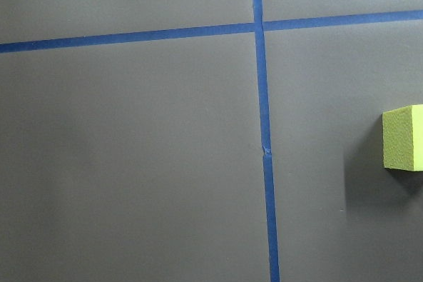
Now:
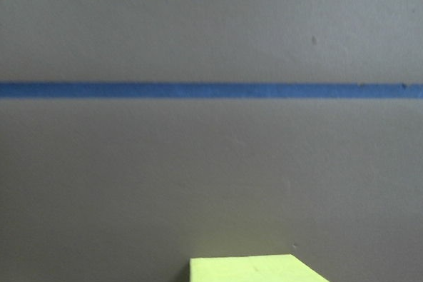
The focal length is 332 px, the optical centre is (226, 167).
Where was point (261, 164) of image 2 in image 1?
[420, 58]
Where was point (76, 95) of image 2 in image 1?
[315, 25]
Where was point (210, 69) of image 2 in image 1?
[389, 4]
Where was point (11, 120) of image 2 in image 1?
[282, 41]
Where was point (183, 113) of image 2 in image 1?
[374, 31]
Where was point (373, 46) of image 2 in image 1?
out of view
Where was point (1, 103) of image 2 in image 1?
[276, 33]
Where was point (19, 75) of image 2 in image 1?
[284, 16]
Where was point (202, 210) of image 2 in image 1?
[386, 86]
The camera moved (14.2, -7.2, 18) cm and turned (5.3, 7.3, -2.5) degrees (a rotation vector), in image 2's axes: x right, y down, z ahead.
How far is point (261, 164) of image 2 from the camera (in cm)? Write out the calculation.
In image 1: (420, 58)
Lens distortion: small
Without the rotation = (420, 58) rotated by (-5.3, -7.3, 2.5) degrees = (367, 104)
Shift in x = 367 - 261 = 106 px
Pixels from centre = 367 - 226 = 141 px
Depth = (focal length · move right - pixels from centre · move ahead) / shift = (332 · 14.2 - 141 · 18) / 106 = (4714.4 - 2538) / 106 = 2176.4 / 106 = 20.5 cm
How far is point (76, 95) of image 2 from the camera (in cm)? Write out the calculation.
In image 1: (315, 25)
Lens distortion: small
Without the rotation = (315, 25) rotated by (-5.3, -7.3, 2.5) degrees = (274, 66)
Shift in x = 274 - 76 = 198 px
Pixels from centre = 274 - 226 = 48 px
Depth = (focal length · move right - pixels from centre · move ahead) / shift = (332 · 14.2 - 48 · 18) / 198 = (4714.4 - 864) / 198 = 3850.4 / 198 = 19.4 cm
